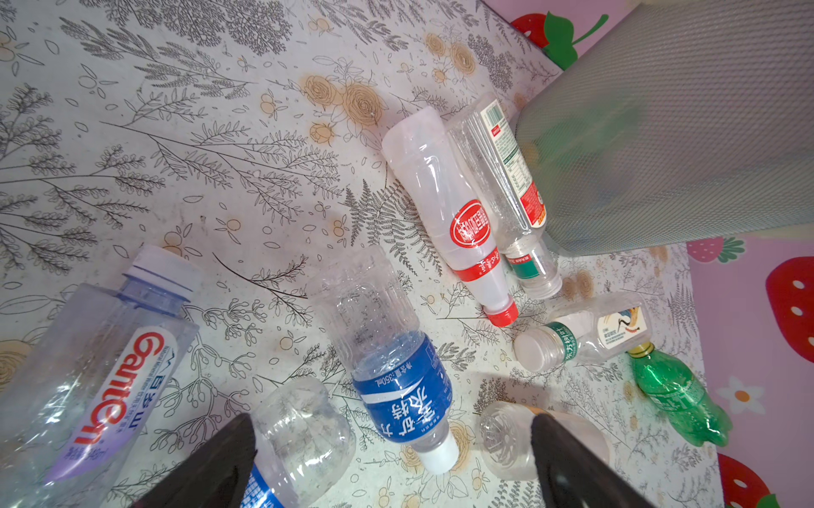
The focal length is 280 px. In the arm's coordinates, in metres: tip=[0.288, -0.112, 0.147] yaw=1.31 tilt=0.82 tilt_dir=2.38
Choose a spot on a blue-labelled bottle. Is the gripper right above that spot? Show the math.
Blue-labelled bottle: pixel (388, 357)
Going straight down, the gripper lands at: (310, 382)
Gap right in the picture ≈ 0.039 m
Gap up in the picture ≈ 0.017 m
Picture right, in the arm's axes = (cos(yaw), sin(yaw)) = (cos(1.31), sin(1.31)) = (0.258, 0.966)
Picture up, in the arm's axes = (-sin(yaw), cos(yaw)) = (-0.966, 0.258)
Move = gap right · picture right + gap up · picture up = 0.039 · (0.258, 0.966) + 0.017 · (-0.966, 0.258) = (-0.006, 0.042) m
Goal = tip + move = (0.288, -0.112) + (-0.006, 0.042) = (0.282, -0.070) m
Length of the move = √((-0.006)² + 0.042²) = 0.042 m
Lined up (within 0.02 m)? 0.042 ≥ 0.02, so no
